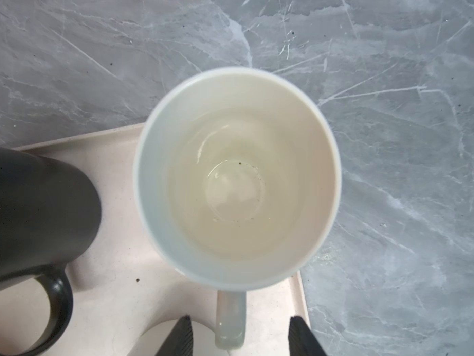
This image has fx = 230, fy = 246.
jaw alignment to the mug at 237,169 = left: 0.8 cm and up: 2.4 cm
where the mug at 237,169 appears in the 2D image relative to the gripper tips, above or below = above
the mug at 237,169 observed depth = 19.1 cm
